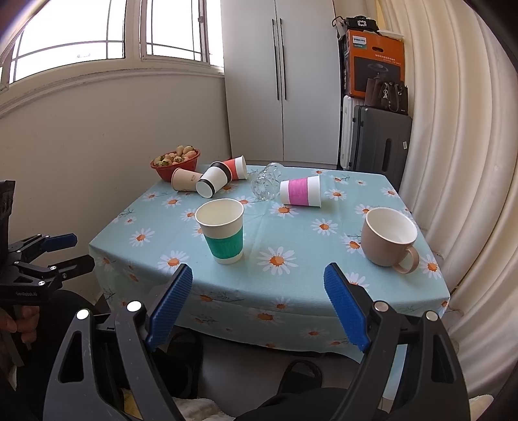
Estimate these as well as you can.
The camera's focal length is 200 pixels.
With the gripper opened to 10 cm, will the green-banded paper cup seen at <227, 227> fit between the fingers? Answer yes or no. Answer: yes
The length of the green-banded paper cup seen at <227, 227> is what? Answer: About 10.6 cm.
